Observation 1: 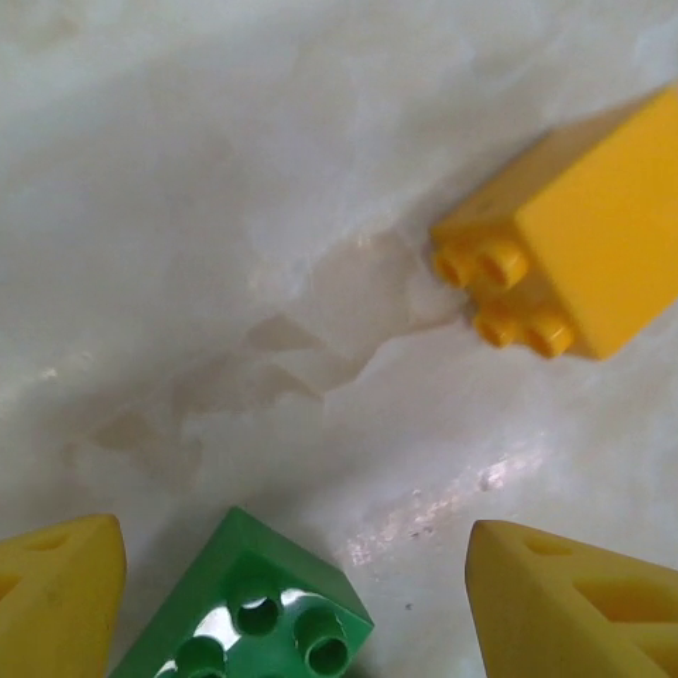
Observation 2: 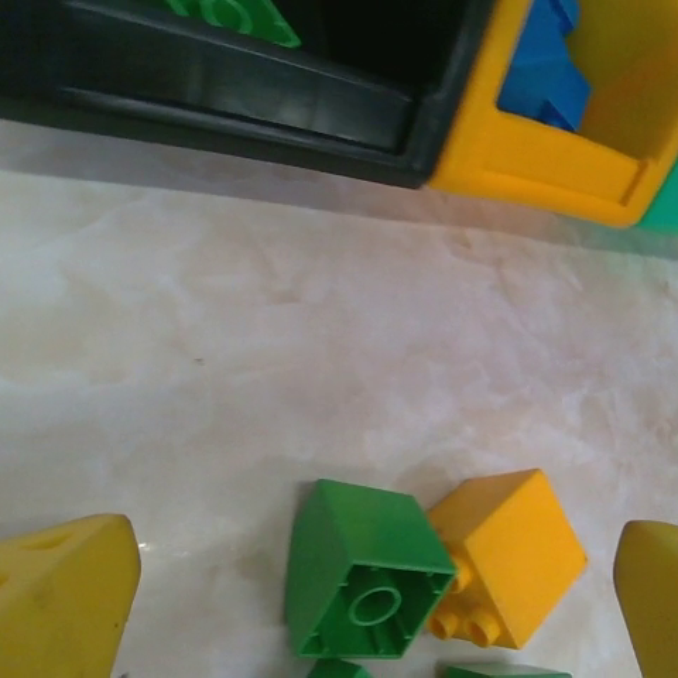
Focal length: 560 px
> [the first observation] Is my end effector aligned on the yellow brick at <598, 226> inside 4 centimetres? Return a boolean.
False
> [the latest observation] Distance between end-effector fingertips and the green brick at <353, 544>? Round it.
4 centimetres, roughly.
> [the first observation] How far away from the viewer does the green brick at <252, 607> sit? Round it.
Maybe 10 centimetres.
